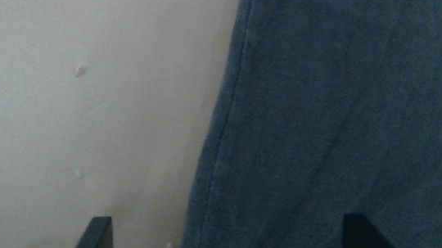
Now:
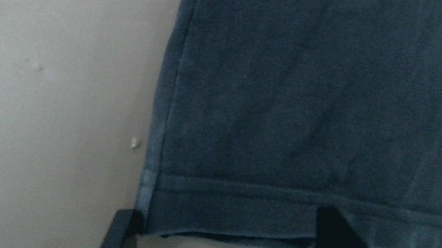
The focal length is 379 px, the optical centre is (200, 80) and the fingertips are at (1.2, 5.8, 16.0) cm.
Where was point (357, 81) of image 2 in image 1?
[386, 175]
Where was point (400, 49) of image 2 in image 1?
[428, 139]
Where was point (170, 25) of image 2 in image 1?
[206, 128]
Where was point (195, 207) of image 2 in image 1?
out of view
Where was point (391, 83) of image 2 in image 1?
[420, 174]
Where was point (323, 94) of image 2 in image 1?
[353, 191]
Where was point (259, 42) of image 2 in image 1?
[291, 140]
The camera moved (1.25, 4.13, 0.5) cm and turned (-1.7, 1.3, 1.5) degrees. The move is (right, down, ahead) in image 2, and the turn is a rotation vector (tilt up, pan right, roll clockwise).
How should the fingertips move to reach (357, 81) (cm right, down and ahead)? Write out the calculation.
In image 1: (386, 175)
Lens distortion: small
Corrected for the turn = (386, 175) rotated by (1.7, -1.3, -1.5) degrees = (376, 157)
Disparity in y = 157 − 81 = 76 px
Pixels from centre = 157 − 80 = 77 px
Depth = (focal length × move down − pixels from centre × move ahead) ÷ disparity = (379 × 4.13 − 77 × 0.5) ÷ 76 = (1565.27 − 38.5) ÷ 76 = 1526.77 ÷ 76 = 20.1 cm
Right of the camera = (x − centre x) × depth ÷ focal length = (357 − 200) × 20.1 ÷ 379 = 8.3 cm
Down from the camera = (y − centre y) × depth ÷ focal length = (81 − 80) × 20.1 ÷ 379 = 0.1 cm
From the fingertips = (right, down, depth) − fingertips = (8.3, 0.1, 20.1) − (1.2, 5.8, 16.0) = (7.1, -5.7, 4.1) cm
Between the fingers? no
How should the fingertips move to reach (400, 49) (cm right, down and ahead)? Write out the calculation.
In image 1: (428, 139)
Lens distortion: small
Corrected for the turn = (428, 139) rotated by (1.7, -1.3, -1.5) degrees = (417, 121)
Disparity in y = 121 − 49 = 72 px
Pixels from centre = 121 − 80 = 41 px
Depth = (focal length × move down − pixels from centre × move ahead) ÷ disparity = (379 × 4.13 − 41 × 0.5) ÷ 72 = (1565.27 − 20.5) ÷ 72 = 1544.77 ÷ 72 = 21.5 cm
Right of the camera = (x − centre x) × depth ÷ focal length = (400 − 200) × 21.5 ÷ 379 = 11.3 cm
Down from the camera = (y − centre y) × depth ÷ focal length = (49 − 80) × 21.5 ÷ 379 = -1.8 cm
From the fingertips = (right, down, depth) − fingertips = (11.3, -1.8, 21.5) − (1.2, 5.8, 16.0) = (10.1, -7.6, 5.5) cm
Between the fingers? no
